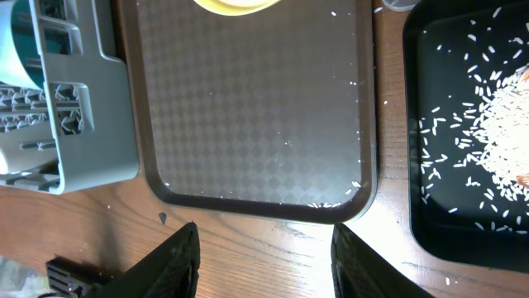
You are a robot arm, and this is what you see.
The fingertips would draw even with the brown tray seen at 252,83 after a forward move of 21.5 centimetres.
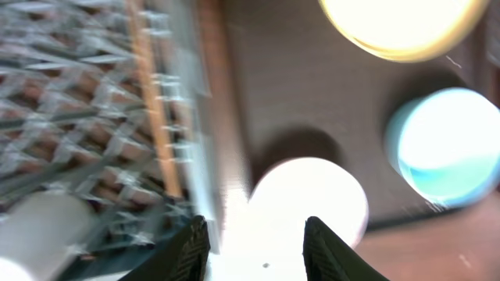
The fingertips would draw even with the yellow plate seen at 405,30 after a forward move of 23.6 centimetres.
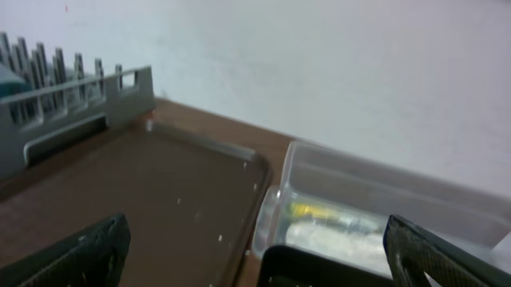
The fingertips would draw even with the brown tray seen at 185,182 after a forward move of 26.3 centimetres.
